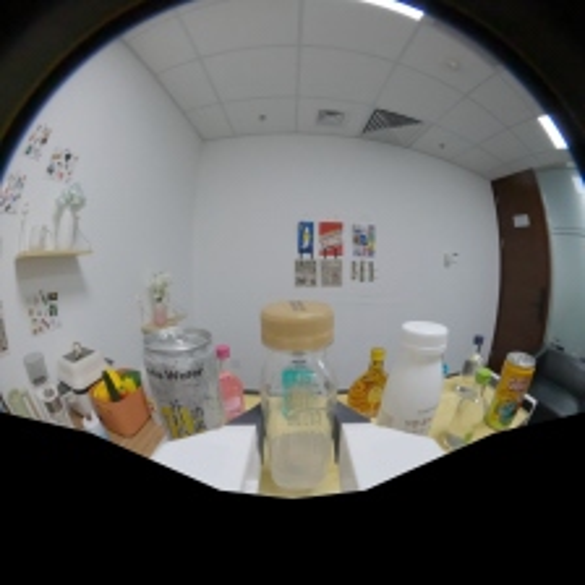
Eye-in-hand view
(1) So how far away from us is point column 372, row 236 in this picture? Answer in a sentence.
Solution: From the lens, point column 372, row 236 is about 6.3 feet away.
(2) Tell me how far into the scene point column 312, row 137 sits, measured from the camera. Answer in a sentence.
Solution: Point column 312, row 137 appears at a camera distance of 5.9 feet.
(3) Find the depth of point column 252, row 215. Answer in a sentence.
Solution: The z-distance from the camera to point column 252, row 215 is 6.2 feet.
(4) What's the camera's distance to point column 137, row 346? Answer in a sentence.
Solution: Point column 137, row 346 is at a depth of 3.6 feet.
